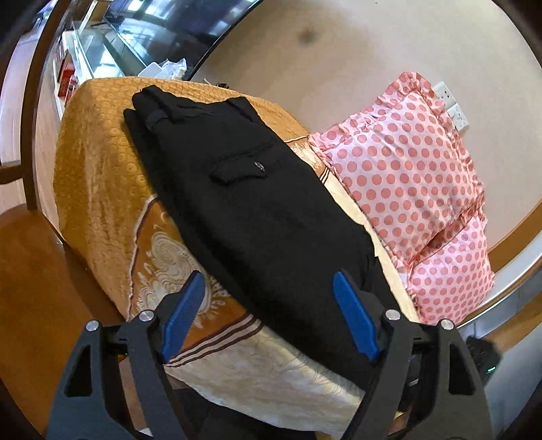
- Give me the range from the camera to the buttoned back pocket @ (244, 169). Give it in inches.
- It's 6.2 in away.
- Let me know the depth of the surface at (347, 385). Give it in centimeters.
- I'd estimate 13.8 cm.
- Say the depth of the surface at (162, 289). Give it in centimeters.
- About 14.3 cm.
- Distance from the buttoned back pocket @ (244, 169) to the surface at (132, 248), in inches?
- 4.4 in
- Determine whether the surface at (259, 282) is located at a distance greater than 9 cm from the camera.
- yep
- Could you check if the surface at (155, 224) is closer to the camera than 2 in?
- nope
